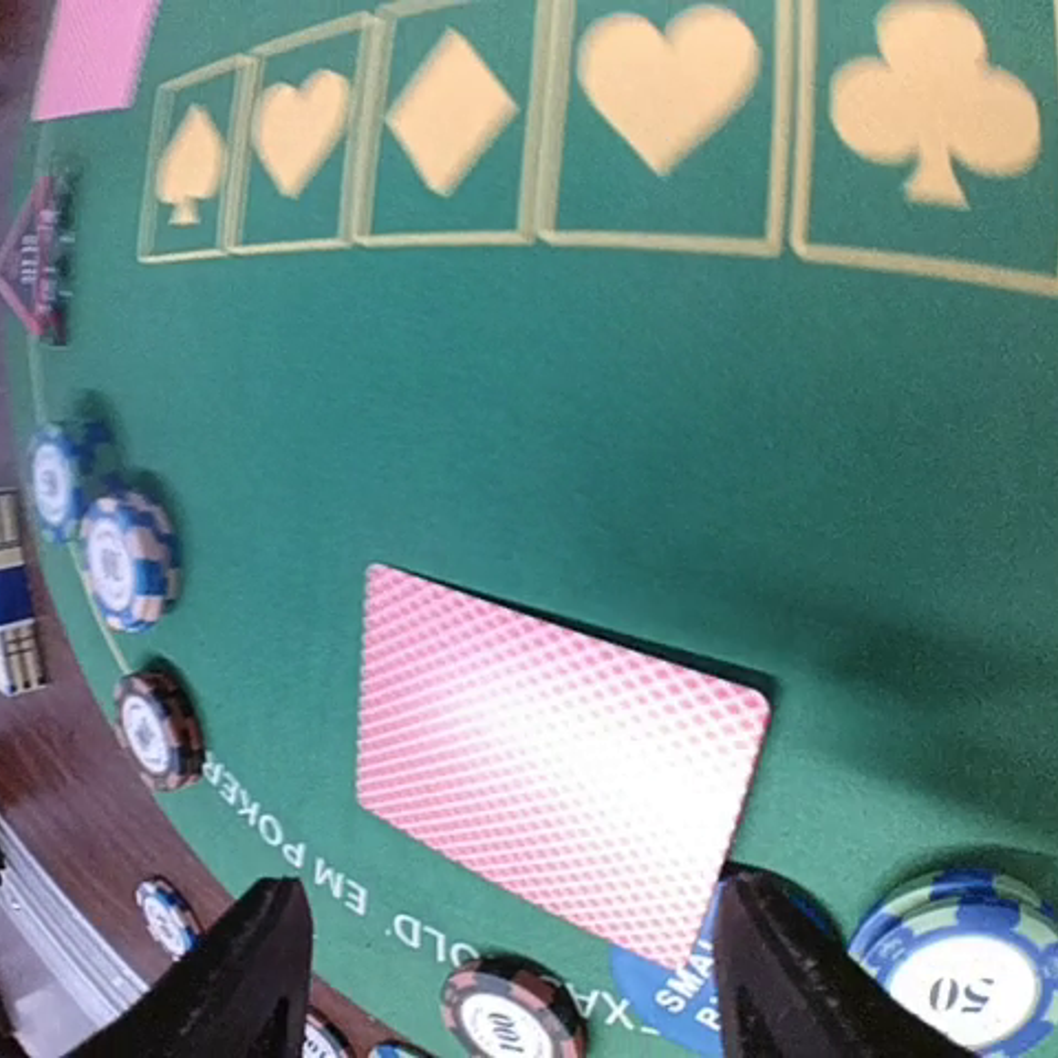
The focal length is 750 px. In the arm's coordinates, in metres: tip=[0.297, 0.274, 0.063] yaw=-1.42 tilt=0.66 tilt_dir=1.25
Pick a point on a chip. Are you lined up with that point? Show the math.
Chip: at (505, 1008)
Where the gripper would land if lowered vertically: (651, 794)
Gap right in the image ≈ -0.031 m
Gap up in the image ≈ -0.067 m
Image right, in the arm's axes = (cos(yaw), sin(yaw)) = (cos(-1.42), sin(-1.42)) = (0.150, -0.989)
Image up, in the arm's axes = (-sin(yaw), cos(yaw)) = (0.989, 0.150)
Move = gap right × image right + gap up × image up = -0.031 × (0.150, -0.989) + (-0.067) × (0.989, 0.150) = (-0.071, 0.021) m
Target = tip + move = (0.297, 0.274) + (-0.071, 0.021) = (0.226, 0.295) m
Length of the move = √((-0.071)² + 0.021²) = 0.074 m
Lined up (within 0.02 m)? 0.074 ≥ 0.02, so no
